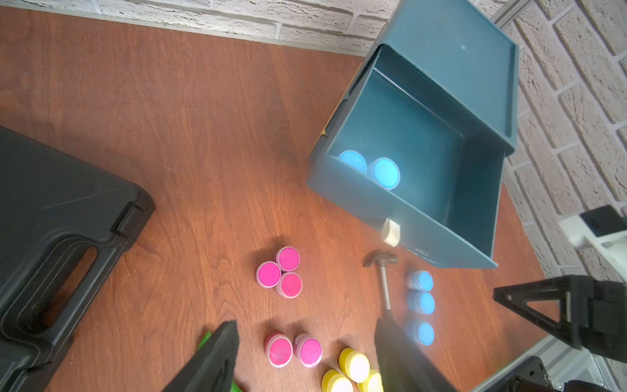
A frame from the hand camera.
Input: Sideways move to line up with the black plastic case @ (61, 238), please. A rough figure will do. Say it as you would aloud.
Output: Left by two hundred forty-nine millimetres
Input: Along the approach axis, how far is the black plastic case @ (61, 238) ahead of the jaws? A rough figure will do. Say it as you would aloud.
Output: One hundred nineteen millimetres
